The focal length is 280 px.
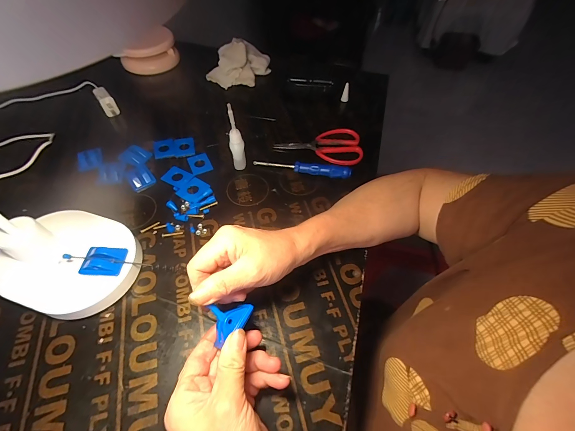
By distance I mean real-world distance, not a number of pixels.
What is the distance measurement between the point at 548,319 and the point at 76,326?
1.402ft

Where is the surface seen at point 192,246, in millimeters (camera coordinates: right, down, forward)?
(-124, 40, 360)

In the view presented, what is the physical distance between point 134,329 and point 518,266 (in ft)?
1.207

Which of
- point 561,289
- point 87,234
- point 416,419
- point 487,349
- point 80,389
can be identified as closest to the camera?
point 561,289

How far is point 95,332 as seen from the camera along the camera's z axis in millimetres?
299

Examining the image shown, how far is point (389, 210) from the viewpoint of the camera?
13.30 inches

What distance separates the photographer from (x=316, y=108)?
21.04 inches

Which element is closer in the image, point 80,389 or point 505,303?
point 505,303

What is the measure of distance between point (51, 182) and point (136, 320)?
27.3 cm

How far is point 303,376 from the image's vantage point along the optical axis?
0.922ft

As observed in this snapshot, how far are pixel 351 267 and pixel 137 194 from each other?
0.320 m

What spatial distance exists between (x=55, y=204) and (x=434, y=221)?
1.663 ft

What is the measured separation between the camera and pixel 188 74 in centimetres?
59.2

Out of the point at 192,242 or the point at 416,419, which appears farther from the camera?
the point at 192,242

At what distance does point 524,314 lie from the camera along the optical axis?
8.08 inches

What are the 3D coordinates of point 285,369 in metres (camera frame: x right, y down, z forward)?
(-0.002, 0.158, 0.284)

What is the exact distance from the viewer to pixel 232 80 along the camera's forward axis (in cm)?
57.1

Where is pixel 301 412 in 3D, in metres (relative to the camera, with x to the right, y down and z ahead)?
(0.014, 0.187, 0.263)

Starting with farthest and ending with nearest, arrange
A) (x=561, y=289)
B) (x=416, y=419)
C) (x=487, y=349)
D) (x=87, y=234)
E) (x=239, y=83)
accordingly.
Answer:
(x=239, y=83) > (x=87, y=234) > (x=416, y=419) > (x=487, y=349) > (x=561, y=289)

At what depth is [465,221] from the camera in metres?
0.287

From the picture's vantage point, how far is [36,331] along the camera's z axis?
0.297 m

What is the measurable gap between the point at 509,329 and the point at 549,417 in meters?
0.057

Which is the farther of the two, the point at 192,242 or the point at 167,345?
the point at 192,242
